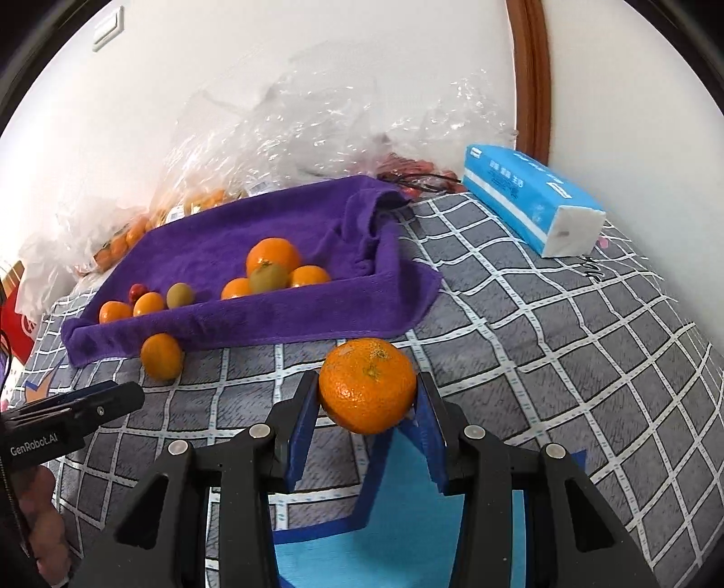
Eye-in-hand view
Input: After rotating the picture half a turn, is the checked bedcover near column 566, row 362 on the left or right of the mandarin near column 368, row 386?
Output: Left.
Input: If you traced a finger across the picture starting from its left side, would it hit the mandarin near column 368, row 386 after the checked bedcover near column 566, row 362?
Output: No.
